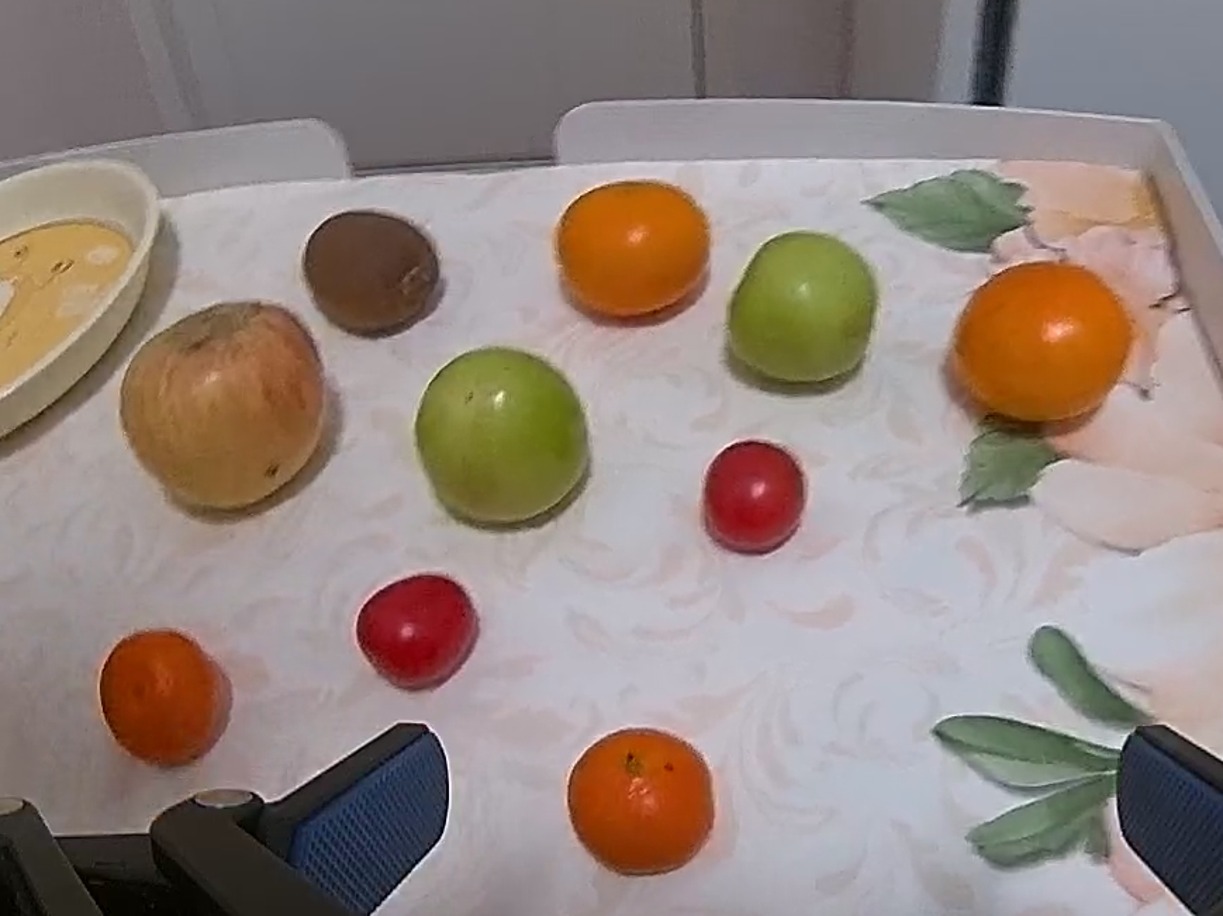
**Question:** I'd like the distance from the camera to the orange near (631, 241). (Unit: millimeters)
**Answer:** 373 mm

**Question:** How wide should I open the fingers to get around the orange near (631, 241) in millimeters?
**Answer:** 57 mm

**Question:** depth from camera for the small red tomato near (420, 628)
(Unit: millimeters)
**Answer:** 283 mm

